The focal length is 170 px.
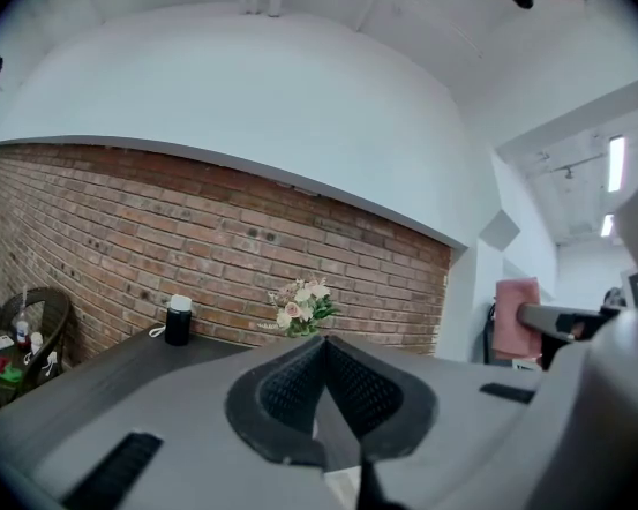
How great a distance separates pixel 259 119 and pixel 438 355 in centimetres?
154.5

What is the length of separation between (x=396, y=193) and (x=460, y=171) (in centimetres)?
66.8

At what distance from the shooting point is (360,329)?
76.4cm

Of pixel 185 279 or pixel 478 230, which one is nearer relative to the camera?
pixel 185 279

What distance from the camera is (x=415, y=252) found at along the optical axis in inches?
34.88

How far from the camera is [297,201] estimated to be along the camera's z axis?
2.372 ft

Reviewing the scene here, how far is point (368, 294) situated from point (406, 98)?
1245 millimetres

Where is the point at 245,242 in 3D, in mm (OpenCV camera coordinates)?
(-292, -47, 655)

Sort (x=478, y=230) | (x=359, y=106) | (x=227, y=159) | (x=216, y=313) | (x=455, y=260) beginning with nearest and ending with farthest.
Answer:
(x=227, y=159)
(x=216, y=313)
(x=359, y=106)
(x=478, y=230)
(x=455, y=260)

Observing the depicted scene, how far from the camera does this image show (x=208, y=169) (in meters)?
0.62

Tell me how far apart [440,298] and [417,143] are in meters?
0.92

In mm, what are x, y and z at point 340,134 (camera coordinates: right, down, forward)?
(93, -520, 649)

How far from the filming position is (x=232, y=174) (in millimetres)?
651

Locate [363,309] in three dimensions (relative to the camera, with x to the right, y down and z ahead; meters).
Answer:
(0.209, 0.257, 0.776)

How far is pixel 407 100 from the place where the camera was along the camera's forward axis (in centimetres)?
80.4

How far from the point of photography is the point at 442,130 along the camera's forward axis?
2.836 feet

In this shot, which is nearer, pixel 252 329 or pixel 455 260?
pixel 252 329

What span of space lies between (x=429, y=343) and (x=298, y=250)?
0.95 meters

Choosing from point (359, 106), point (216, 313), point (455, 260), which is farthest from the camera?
point (455, 260)

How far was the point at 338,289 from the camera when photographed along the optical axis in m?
0.75

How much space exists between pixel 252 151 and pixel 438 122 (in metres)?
1.25

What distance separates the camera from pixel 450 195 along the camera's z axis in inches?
32.07

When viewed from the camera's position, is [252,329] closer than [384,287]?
Yes
